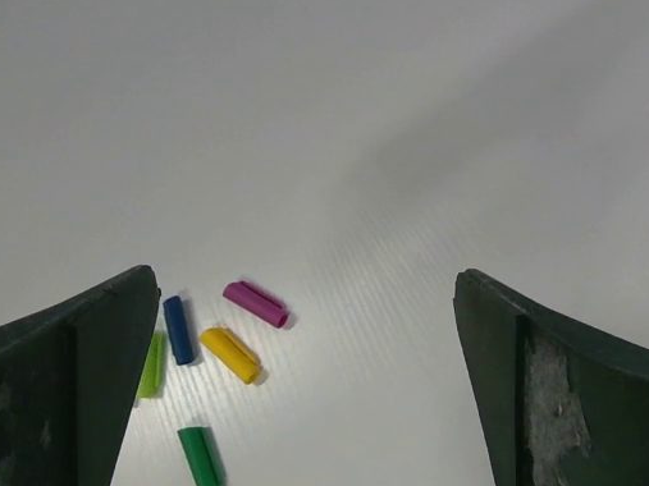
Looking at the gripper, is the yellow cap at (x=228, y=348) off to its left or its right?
left
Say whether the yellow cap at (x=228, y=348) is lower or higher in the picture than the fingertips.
lower
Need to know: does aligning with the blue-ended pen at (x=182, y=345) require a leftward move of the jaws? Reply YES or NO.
YES
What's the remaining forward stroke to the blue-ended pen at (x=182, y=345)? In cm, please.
5.1 cm
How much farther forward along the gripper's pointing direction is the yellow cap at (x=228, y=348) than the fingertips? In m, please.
0.046 m
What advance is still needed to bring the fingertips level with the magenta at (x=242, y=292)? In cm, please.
7.5 cm
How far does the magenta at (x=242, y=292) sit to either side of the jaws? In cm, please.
left by 4.6 cm
